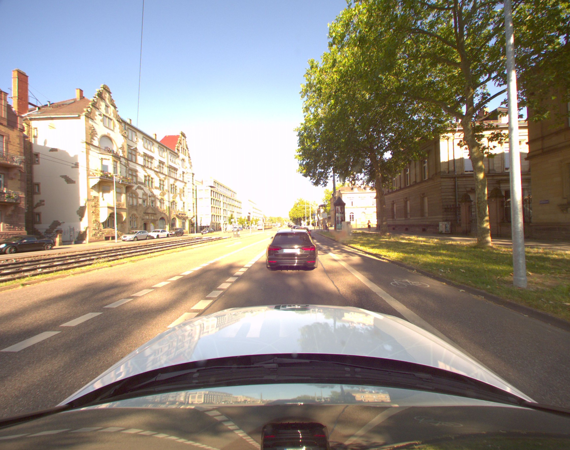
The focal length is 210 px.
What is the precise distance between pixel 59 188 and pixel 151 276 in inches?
1283

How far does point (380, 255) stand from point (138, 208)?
40.1 metres

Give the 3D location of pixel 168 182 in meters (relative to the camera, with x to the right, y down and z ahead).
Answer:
(-25.62, -8.69, 45.44)

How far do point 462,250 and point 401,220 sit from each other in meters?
19.7

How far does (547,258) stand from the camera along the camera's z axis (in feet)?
21.3

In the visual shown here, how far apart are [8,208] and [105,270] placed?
22783mm

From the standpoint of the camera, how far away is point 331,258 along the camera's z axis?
393 inches

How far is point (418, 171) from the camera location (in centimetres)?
2369

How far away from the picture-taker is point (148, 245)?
67.4ft

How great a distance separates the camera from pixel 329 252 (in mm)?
12215

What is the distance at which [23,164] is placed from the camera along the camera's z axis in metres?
20.7

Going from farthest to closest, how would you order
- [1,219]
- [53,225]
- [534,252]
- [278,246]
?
[53,225] > [1,219] > [534,252] > [278,246]

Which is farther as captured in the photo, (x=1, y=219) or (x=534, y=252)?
(x=1, y=219)

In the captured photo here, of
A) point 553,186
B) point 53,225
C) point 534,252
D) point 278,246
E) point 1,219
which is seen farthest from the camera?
point 53,225

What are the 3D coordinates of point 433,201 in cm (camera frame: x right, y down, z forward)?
(1429, -218, 2113)

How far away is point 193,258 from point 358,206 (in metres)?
58.6

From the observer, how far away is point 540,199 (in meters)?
12.0

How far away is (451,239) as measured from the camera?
13.8m

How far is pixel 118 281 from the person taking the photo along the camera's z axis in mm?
6089

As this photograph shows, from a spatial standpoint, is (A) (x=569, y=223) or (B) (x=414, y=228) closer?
(A) (x=569, y=223)

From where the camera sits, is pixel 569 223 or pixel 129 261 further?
pixel 569 223

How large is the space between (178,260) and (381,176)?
20.6 m

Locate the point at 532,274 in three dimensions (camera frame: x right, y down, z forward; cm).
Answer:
(597, 123, 523)
